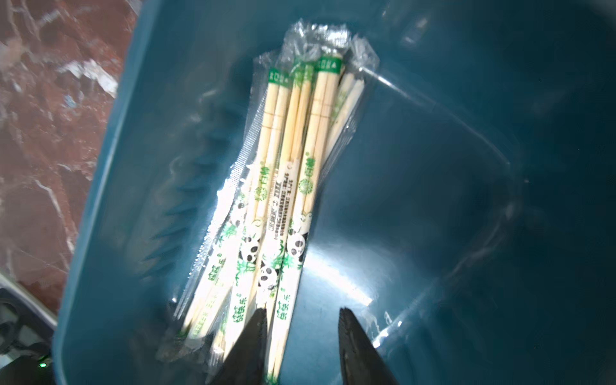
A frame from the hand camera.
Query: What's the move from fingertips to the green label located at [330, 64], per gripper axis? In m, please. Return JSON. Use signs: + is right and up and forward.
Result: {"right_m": 0.012, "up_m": 0.093, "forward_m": 0.048}
